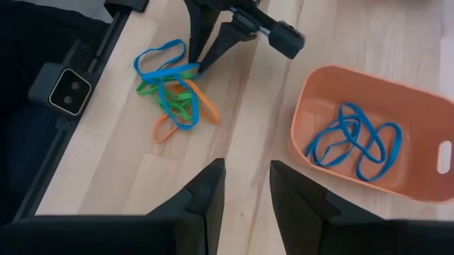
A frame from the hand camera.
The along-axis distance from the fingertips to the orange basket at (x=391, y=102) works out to 0.144 metres.
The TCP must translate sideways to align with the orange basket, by 0.165 metres right.
